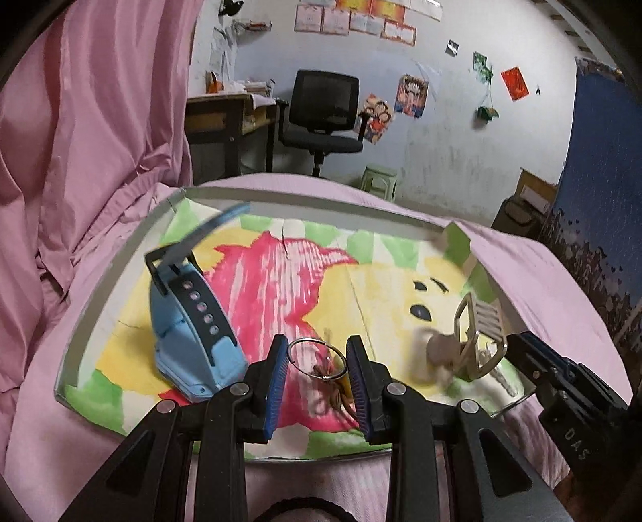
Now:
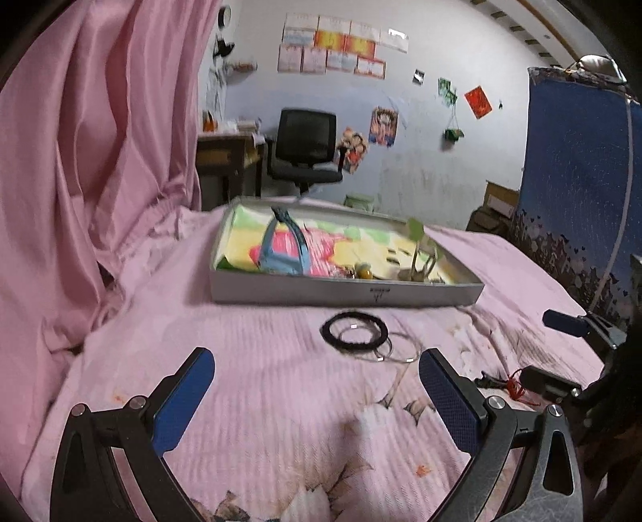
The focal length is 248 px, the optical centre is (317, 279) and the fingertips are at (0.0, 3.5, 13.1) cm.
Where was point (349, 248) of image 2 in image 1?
[348, 281]
